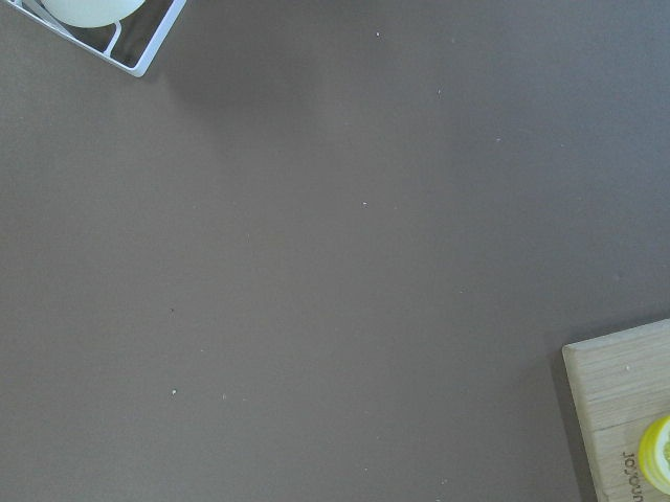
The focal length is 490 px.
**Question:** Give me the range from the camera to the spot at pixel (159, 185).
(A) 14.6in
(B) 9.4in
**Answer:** A

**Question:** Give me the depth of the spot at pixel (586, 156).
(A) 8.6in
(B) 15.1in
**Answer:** B

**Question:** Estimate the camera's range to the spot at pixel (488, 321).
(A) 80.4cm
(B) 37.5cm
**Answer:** B

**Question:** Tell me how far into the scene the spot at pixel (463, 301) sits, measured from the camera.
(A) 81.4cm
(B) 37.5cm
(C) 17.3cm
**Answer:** B

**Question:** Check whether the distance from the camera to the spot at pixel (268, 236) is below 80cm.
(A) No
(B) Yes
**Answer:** B

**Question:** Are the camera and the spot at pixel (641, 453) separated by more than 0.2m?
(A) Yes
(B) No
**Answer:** A

